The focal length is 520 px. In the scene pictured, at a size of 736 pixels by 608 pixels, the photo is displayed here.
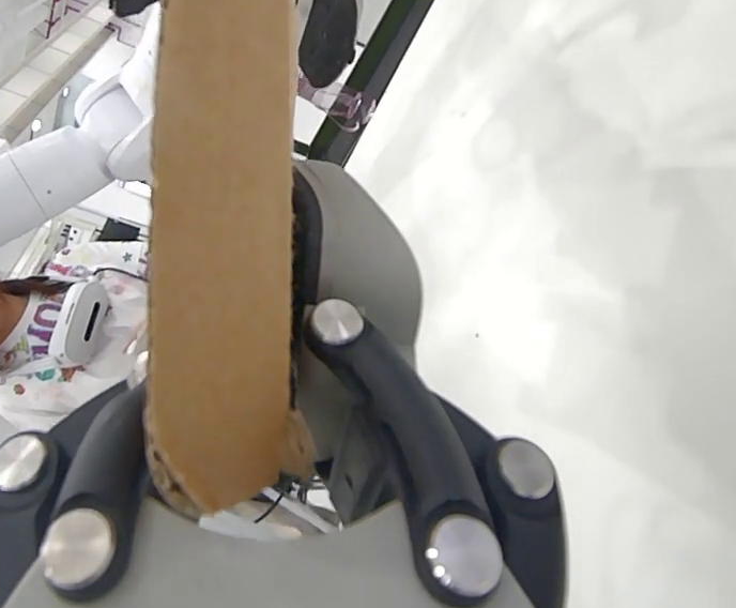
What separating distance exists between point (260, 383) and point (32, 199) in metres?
0.559

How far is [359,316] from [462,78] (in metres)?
0.461

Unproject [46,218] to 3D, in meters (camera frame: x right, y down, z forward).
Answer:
(-0.359, -0.091, 0.521)

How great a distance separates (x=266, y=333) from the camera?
0.254ft

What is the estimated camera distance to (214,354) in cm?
7.2

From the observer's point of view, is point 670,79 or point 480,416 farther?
point 480,416

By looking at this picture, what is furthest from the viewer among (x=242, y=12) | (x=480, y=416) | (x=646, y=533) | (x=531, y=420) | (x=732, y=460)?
(x=480, y=416)

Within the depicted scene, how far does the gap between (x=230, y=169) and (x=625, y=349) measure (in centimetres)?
27.3

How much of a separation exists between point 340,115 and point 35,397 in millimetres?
891

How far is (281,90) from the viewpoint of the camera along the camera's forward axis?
74 mm

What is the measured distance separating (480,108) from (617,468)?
0.304m

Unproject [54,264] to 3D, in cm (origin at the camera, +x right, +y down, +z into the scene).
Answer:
(-63.6, -7.3, 96.6)

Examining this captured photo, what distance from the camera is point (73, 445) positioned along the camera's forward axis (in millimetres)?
76

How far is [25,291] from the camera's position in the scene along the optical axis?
91.3 cm

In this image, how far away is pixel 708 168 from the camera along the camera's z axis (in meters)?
0.260

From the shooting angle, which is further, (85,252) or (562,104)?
(85,252)

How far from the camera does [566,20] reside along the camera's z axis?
1.187ft

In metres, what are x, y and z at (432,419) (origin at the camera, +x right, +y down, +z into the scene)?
(0.009, 0.016, 0.080)

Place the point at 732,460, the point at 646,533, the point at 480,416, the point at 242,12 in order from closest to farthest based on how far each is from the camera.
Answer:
the point at 242,12 < the point at 732,460 < the point at 646,533 < the point at 480,416

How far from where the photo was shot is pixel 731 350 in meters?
0.243

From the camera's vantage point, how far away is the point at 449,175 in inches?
18.78

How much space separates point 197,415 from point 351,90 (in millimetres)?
1279

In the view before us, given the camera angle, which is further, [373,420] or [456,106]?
[456,106]
